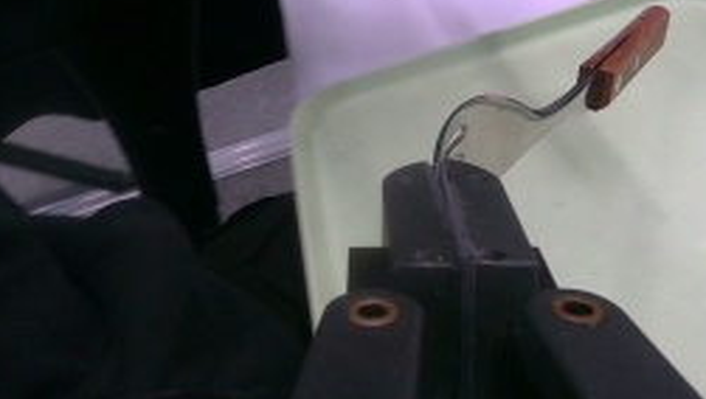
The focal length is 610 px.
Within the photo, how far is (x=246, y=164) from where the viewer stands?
5.361 feet

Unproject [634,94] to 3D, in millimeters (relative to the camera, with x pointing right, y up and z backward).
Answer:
(145, 55, -307)

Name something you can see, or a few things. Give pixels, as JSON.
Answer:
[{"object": "fork", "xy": [516, 125]}]

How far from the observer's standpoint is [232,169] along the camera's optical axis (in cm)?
163.7

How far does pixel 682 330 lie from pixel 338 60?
10.56 inches

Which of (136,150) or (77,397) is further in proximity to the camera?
(136,150)

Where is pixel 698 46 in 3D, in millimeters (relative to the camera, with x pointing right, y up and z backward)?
(187, 83, -317)

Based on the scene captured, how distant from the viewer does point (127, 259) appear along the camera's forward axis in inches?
11.91

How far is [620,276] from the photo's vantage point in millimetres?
241

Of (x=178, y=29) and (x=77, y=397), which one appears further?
(x=178, y=29)

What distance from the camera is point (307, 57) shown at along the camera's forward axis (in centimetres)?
41.8

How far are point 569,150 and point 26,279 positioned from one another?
26.1 centimetres

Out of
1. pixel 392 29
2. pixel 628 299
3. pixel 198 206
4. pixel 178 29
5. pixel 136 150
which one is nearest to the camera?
pixel 628 299

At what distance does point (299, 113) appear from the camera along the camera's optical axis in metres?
0.36

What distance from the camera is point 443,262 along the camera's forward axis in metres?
0.08

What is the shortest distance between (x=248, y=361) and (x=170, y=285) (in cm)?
5.2

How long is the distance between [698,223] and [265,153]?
145.2 centimetres

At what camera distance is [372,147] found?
335 millimetres
